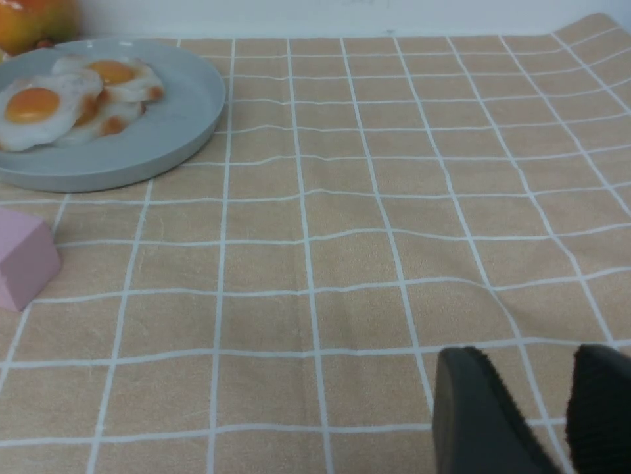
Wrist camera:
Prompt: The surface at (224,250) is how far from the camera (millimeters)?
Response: 329 mm.

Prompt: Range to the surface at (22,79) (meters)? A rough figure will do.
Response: 0.44 m.

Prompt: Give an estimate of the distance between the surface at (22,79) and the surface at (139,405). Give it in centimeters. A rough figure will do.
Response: 30 cm.

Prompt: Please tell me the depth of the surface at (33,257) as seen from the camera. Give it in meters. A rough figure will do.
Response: 0.29 m.

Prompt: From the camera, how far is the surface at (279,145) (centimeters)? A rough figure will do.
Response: 41 cm.

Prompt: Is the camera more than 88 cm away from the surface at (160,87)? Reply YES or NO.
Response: NO.

